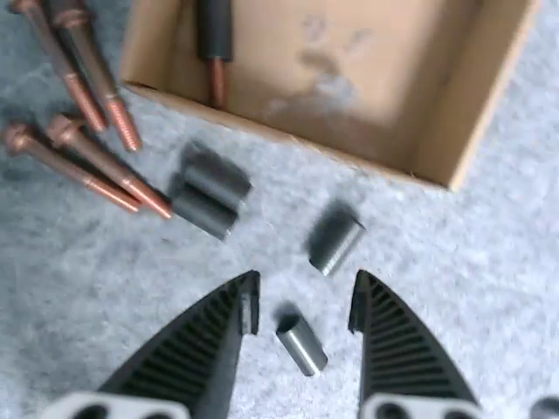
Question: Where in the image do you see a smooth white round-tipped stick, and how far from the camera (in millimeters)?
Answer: I can't see the smooth white round-tipped stick here.

Question: Where in the image do you see a sleeve, and how far from the camera (in millimeters)?
Answer: (301, 345), 227 millimetres

Question: Estimate how far from the lens the cardboard box at (476, 131) is. Report lengths in millimeters. Reply in plain English.
Answer: The camera's distance to the cardboard box at (476, 131) comes out to 167 millimetres.

